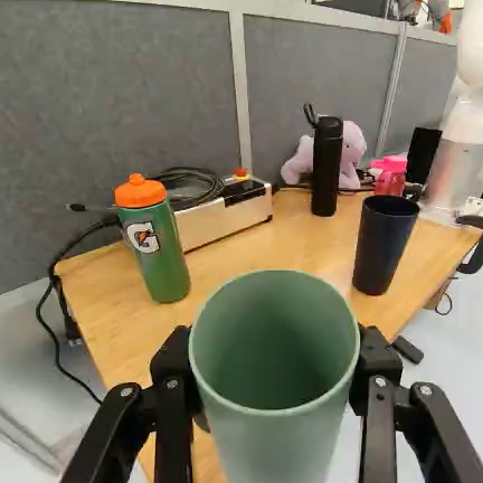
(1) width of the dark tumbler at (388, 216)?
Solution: 7.4 cm
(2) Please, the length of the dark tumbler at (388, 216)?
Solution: 17.8 cm
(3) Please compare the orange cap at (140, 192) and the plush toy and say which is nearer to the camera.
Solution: the orange cap
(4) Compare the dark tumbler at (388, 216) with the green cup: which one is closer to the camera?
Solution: the green cup
